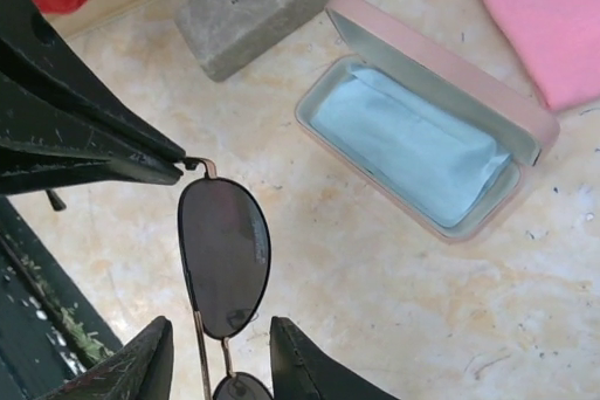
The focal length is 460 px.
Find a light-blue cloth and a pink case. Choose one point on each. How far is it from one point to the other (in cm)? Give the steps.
Light-blue cloth: at (436, 160), depth ≈ 32.0 cm
Pink case: at (387, 46), depth ≈ 27.5 cm
Offset in the image plane ≈ 7.7 cm
Depth offset = 32.0 - 27.5 = 4.5 cm
Straight-line distance = √(offset in the image plane² + depth offset²) = √(7.7² + 4.5²) = 8.9 cm
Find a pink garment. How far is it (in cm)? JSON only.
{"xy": [553, 20], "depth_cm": 30.0}
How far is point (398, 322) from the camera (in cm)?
32.2
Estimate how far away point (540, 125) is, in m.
0.237
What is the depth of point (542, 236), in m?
0.299
